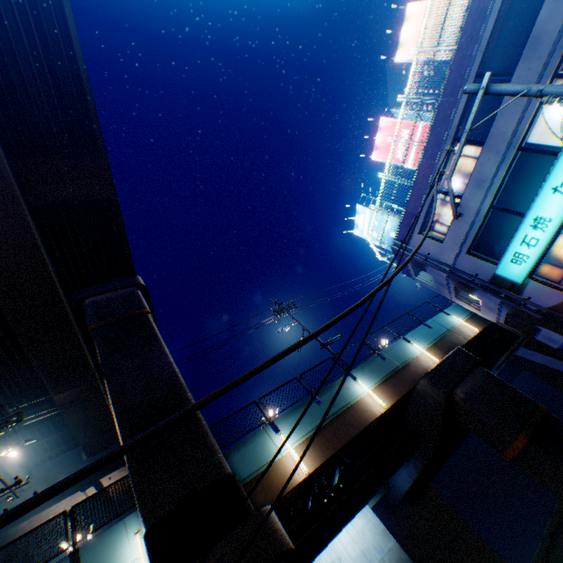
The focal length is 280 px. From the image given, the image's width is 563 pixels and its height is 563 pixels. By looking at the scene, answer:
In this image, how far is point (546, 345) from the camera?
15.7 metres

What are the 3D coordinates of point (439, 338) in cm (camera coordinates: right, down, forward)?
(1024, 368, 1825)

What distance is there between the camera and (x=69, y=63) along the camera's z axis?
44.4 feet

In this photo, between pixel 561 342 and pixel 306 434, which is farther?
pixel 561 342

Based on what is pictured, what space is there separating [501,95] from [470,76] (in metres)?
11.0

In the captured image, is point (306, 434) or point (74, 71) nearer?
point (306, 434)

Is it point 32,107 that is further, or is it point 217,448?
point 32,107

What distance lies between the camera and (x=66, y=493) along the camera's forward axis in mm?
22578

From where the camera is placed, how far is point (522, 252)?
13758 mm

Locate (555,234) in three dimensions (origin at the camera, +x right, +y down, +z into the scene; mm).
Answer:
(12457, -2139, 12797)

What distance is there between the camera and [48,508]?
21719 millimetres

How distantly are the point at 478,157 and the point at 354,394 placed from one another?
13501mm

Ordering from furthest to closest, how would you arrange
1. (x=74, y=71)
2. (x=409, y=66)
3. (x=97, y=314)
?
(x=409, y=66)
(x=97, y=314)
(x=74, y=71)

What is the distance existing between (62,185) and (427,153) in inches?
799

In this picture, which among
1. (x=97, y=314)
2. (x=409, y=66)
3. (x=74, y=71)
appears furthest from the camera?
(x=409, y=66)

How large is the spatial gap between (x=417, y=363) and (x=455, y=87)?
581 inches

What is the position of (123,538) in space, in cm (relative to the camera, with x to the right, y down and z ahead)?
(-507, 826, 904)

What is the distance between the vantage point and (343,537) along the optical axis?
16375 millimetres

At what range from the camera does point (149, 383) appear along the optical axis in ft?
43.0

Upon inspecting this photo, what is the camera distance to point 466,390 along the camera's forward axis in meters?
14.0

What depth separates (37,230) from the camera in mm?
15398

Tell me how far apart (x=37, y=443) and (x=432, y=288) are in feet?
105

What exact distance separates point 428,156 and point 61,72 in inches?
763
